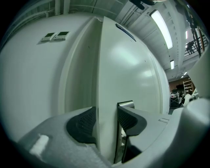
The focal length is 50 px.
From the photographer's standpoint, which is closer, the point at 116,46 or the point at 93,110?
the point at 93,110

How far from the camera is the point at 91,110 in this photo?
75mm

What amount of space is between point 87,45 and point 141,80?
0.299m

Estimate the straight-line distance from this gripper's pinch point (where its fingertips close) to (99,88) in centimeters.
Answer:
4.8

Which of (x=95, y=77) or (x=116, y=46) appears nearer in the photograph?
(x=95, y=77)

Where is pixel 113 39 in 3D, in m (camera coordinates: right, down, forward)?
(0.038, -0.221, 0.197)

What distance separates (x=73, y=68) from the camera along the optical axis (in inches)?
5.66

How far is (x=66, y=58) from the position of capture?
151 mm

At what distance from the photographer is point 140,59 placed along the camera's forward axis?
0.296m

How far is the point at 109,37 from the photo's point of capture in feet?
0.618

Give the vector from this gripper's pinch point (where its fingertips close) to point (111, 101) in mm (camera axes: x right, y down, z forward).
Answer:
(7, -8, 13)

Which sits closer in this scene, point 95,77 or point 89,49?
point 95,77

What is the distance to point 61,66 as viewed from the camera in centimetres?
14.5

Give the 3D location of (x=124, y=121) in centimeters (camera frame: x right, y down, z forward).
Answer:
(3.2, 6.4, 6.7)

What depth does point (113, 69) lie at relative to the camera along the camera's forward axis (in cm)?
14.9

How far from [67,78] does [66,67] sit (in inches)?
1.86

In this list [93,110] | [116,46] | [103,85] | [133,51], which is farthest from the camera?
[133,51]

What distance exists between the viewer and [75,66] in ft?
0.457

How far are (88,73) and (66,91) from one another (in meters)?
0.084

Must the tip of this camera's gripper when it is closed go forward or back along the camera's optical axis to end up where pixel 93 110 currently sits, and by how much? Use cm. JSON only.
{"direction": "back", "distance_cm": 2.8}

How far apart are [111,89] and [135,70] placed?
0.165 m

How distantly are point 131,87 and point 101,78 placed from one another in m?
0.119

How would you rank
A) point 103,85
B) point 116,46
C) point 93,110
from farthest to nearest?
point 116,46, point 103,85, point 93,110

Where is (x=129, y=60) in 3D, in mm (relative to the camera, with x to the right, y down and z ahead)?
(113, -107, 208)

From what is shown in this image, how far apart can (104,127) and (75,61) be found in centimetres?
20.9

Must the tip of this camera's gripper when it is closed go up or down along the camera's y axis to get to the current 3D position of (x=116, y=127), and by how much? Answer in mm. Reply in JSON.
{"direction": "down", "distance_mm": 68}

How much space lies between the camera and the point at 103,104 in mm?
111
